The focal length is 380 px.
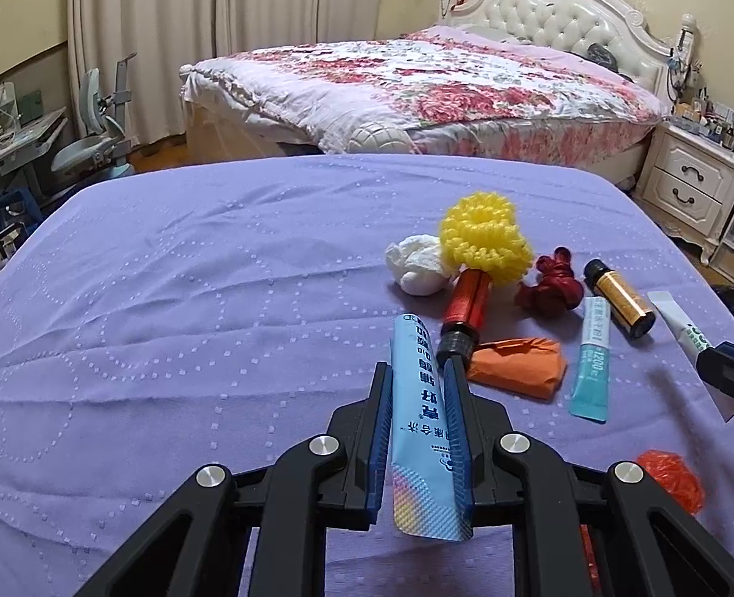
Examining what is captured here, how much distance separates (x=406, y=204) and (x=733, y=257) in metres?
1.893

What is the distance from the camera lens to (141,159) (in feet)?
7.223

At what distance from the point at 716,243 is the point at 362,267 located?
6.211 ft

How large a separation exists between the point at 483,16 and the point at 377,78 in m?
2.081

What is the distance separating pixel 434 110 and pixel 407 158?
0.857 feet

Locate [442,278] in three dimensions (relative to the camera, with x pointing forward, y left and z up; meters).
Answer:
(0.227, -0.046, 0.012)

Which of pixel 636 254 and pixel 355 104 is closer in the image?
pixel 636 254

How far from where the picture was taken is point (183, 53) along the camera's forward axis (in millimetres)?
1937

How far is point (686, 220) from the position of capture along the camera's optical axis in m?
1.266

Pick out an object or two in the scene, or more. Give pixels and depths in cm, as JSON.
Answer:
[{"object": "blue tube", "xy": [422, 414], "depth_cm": 9.8}]

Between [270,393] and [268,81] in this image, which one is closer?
[270,393]

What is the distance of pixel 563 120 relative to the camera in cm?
79.2

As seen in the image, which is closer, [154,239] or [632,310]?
[632,310]

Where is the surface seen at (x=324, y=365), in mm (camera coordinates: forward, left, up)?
(206, 24, -37)

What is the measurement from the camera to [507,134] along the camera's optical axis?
690 mm

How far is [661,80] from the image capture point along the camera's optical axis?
1.280m

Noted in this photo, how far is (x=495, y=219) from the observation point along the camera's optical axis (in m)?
0.211

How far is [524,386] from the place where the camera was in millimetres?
185
